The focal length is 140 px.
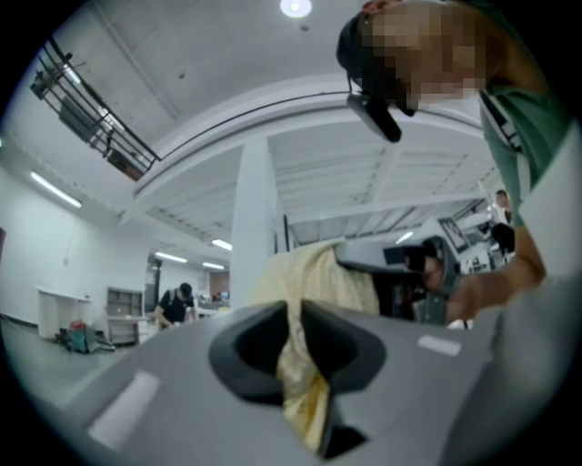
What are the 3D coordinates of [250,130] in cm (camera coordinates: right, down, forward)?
(-40.1, -100.6, 112.2)

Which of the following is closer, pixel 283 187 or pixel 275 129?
pixel 275 129

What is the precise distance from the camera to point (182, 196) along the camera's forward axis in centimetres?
184.4

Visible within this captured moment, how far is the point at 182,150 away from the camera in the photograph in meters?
1.189

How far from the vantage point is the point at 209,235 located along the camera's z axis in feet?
10.816

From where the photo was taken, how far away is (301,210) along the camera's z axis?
2.684 meters

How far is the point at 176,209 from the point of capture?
2.125 m

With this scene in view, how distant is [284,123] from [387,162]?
1378mm

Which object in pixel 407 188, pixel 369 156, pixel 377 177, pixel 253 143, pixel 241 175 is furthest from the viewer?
pixel 407 188

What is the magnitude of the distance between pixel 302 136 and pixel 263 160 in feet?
1.498

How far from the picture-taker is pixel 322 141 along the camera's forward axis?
1095 millimetres

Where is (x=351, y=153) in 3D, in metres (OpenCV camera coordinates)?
(0.761, -1.024, 1.519)

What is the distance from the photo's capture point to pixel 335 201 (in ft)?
8.117

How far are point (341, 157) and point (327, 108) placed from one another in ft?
2.175

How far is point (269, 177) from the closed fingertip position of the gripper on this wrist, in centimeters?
94.4

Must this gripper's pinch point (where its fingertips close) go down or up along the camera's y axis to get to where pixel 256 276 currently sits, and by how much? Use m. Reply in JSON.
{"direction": "down", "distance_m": 0.149}

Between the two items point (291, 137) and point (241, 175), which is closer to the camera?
point (241, 175)

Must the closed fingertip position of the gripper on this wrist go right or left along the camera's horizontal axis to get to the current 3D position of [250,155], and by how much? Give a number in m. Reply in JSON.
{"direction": "left", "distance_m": 0.329}

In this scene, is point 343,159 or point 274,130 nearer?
point 274,130

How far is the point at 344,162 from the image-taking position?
1.650 metres

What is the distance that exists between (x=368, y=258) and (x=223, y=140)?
1.647 metres

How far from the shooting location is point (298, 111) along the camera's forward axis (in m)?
1.028

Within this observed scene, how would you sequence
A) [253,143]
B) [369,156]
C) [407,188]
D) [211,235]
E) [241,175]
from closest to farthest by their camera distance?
[241,175] → [253,143] → [369,156] → [407,188] → [211,235]

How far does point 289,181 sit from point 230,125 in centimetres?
106.8

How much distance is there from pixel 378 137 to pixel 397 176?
49.64 inches

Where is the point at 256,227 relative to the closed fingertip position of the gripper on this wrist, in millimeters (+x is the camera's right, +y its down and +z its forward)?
(-192, -83, 602)

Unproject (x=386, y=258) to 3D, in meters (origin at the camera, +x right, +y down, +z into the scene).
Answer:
(0.093, 0.024, 0.117)
